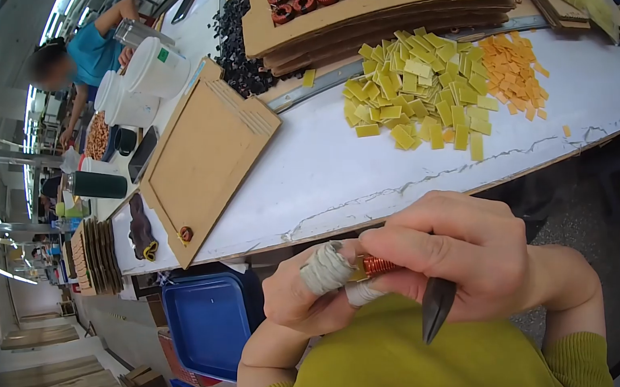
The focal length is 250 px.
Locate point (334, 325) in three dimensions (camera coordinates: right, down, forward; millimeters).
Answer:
(17, 96, 161)

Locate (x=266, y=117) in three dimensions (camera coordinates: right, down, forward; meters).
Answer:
(-0.061, -0.106, 0.332)

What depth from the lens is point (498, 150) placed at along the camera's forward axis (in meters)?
0.222

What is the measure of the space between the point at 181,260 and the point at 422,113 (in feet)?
1.581

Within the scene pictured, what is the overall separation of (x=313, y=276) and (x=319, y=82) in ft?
0.890

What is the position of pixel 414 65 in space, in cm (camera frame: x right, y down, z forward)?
(11.4, -14.2, 22.8)

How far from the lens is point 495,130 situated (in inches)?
8.77

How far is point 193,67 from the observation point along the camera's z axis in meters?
0.447

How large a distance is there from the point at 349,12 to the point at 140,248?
0.656 m

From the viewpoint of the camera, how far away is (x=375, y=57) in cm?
25.9

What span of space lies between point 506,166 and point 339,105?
22.5 centimetres

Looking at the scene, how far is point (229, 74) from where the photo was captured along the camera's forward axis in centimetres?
37.4

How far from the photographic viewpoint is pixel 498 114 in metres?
0.220

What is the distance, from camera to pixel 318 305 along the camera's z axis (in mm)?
161

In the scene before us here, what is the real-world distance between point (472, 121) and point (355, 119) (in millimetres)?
145

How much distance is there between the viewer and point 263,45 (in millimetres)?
253

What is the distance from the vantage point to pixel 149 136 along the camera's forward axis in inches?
19.52
